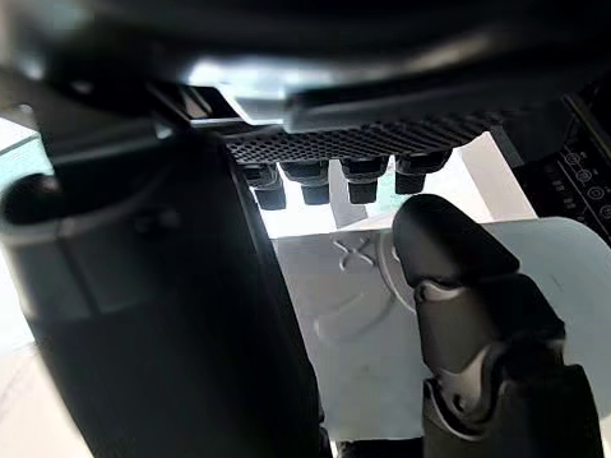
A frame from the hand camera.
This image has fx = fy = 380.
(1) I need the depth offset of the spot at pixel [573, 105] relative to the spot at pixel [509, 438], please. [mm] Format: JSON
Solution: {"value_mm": 383}
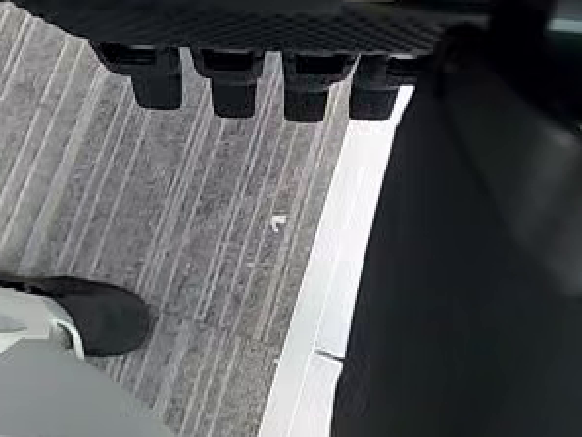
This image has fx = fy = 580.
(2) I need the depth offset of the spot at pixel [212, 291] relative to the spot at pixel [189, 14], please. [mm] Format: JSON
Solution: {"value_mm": 555}
